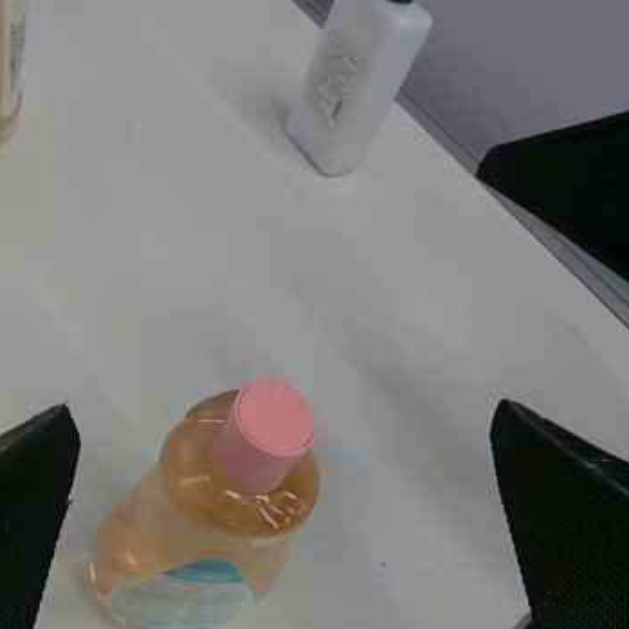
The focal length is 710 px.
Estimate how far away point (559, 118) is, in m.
0.769
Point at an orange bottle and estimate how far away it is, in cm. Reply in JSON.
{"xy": [190, 548], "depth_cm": 27.2}
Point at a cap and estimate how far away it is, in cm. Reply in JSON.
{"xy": [267, 431], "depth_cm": 23.7}
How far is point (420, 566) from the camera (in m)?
0.456
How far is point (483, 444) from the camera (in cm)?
53.4
